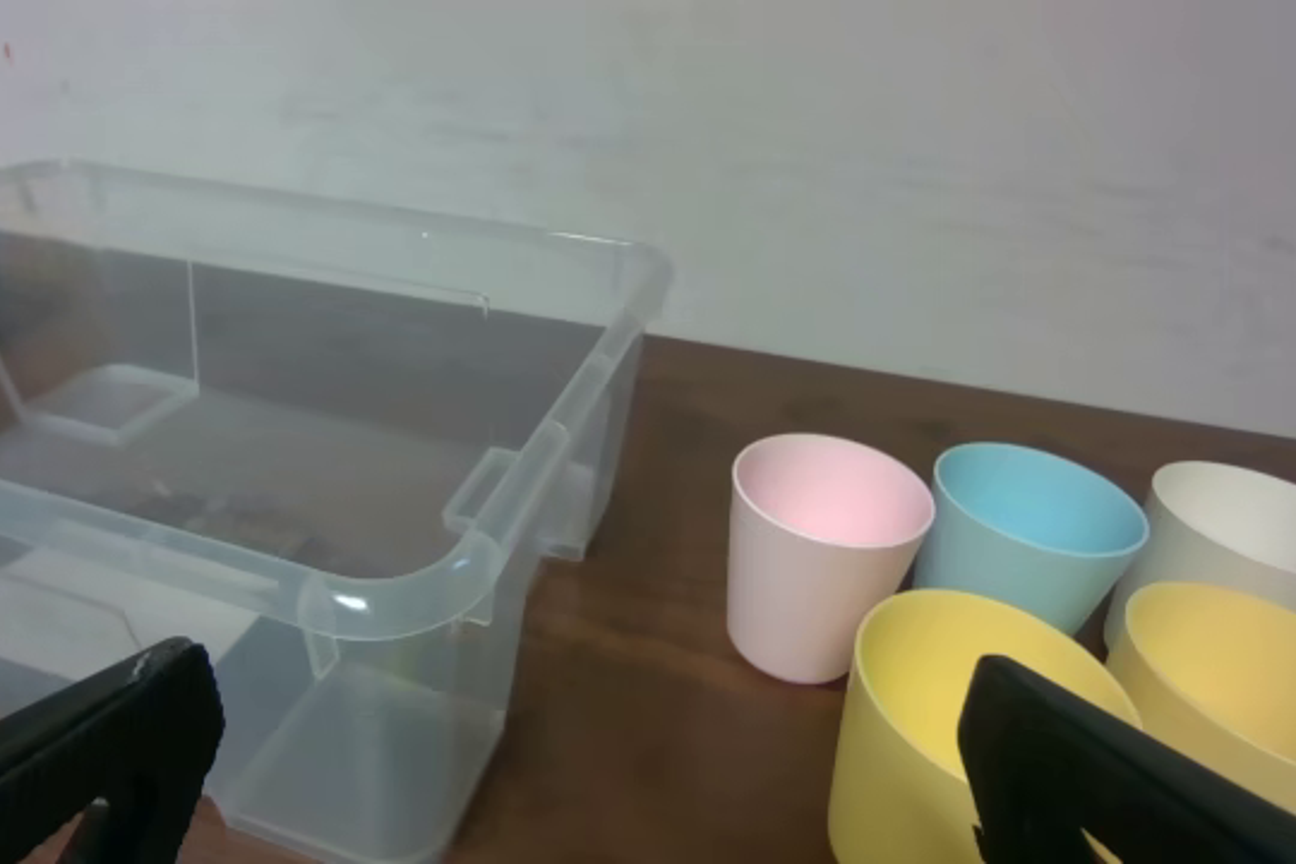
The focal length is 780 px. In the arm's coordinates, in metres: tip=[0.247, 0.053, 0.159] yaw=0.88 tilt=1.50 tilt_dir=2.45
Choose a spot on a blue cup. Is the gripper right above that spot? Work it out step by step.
Blue cup: pixel (1021, 493)
Spot straight below the gripper: below the image
Offset right in the image: about 0.190 m
Offset up in the image: about 0.216 m
Image right, in the arm's axes = (cos(yaw), sin(yaw)) = (cos(0.88), sin(0.88)) = (0.637, 0.771)
Image up, in the arm's axes = (-sin(yaw), cos(yaw)) = (-0.771, 0.637)
Move = offset right * image right + offset up * image up = 0.190 * (0.637, 0.771) + 0.216 * (-0.771, 0.637) = (-0.046, 0.284) m
Goal = tip + move = (0.247, 0.053) + (-0.046, 0.284) = (0.201, 0.337) m
Length of the move = sqrt((-0.046)^2 + 0.284^2) = 0.288 m
Lined up (within 0.02 m)? 0.288 >= 0.02, so no
